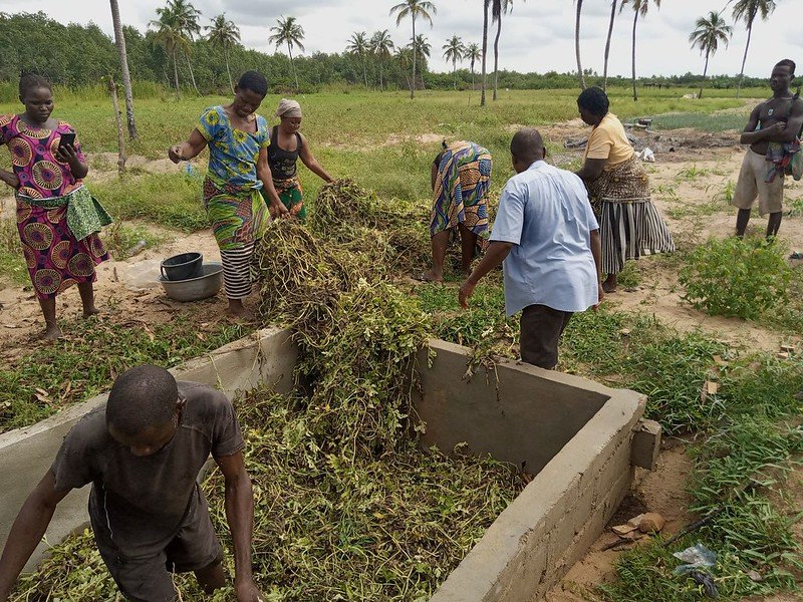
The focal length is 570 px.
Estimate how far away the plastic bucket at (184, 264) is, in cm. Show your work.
Endpoints: (160, 270), (203, 262)
Real size ≈ 37.7 cm
Size in the image = sqrt((203 - 160)^2 + (270 - 262)^2) = 44 px
Depth = focal length * real size / size in the image = 570 * 37.7 / 44 = 488.4 cm
